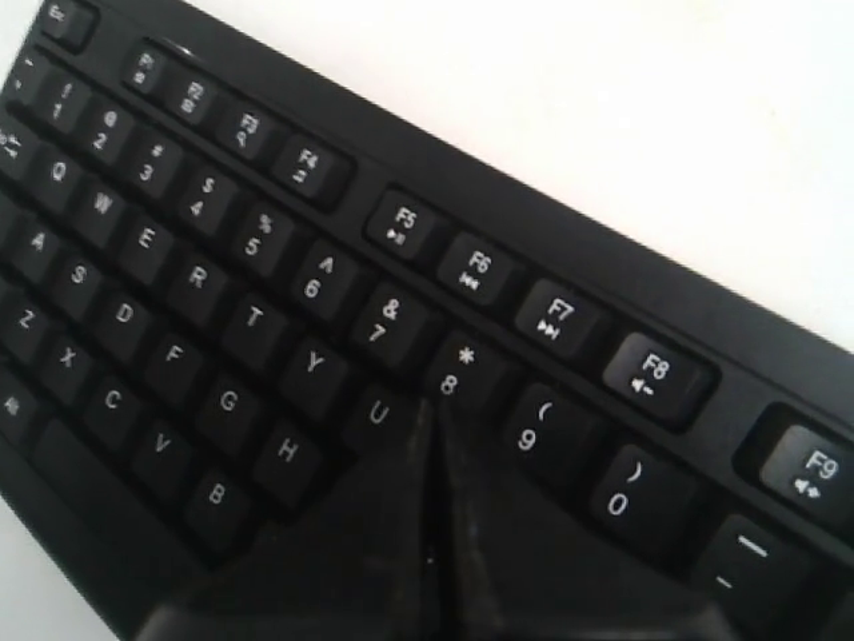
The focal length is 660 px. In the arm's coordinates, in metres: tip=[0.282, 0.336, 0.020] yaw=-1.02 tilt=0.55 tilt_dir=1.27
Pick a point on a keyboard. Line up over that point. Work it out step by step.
Keyboard: at (250, 263)
Spot straight below the gripper: (451, 468)
Offset right in the picture ≈ -0.051 m
Offset up in the picture ≈ 0.042 m
Picture right, in the arm's axes = (cos(yaw), sin(yaw)) = (cos(-1.02), sin(-1.02)) = (0.523, -0.852)
Picture up, in the arm's axes = (-sin(yaw), cos(yaw)) = (0.852, 0.523)
Move = offset right × picture right + offset up × picture up = -0.051 × (0.523, -0.852) + 0.042 × (0.852, 0.523) = (0.009, 0.065) m
New position = tip + move = (0.282, 0.336) + (0.009, 0.065) = (0.291, 0.401) m
Length of the move = √(0.009² + 0.065²) = 0.066 m
Lined up before the move (within 0.02 m)? 0.066 ≥ 0.02, so no
